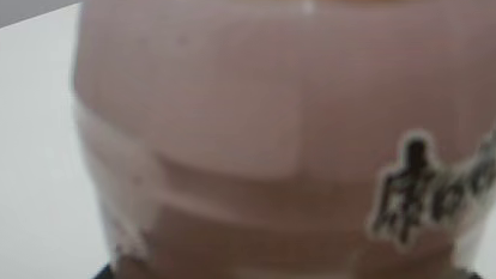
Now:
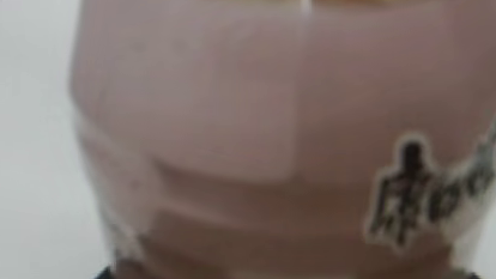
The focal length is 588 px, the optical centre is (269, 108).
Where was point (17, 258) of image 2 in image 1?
out of view
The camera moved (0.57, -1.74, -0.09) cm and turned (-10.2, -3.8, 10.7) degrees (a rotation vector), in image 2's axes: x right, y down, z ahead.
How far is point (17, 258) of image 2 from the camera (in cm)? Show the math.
In image 1: out of view, so can't triangulate
Depth ≈ 25.7 cm
